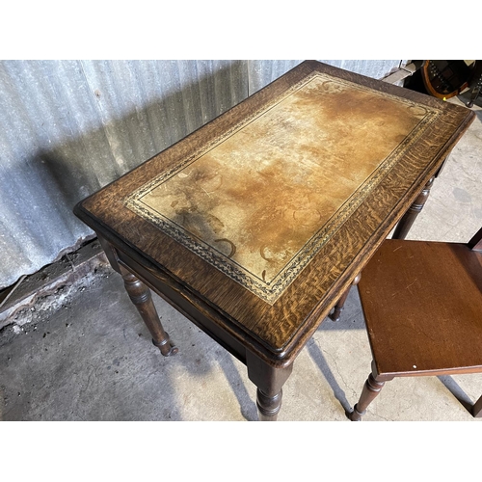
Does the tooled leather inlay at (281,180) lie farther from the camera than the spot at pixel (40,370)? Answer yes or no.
No
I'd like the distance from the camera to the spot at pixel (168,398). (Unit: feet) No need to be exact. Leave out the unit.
5
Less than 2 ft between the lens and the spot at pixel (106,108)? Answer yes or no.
No
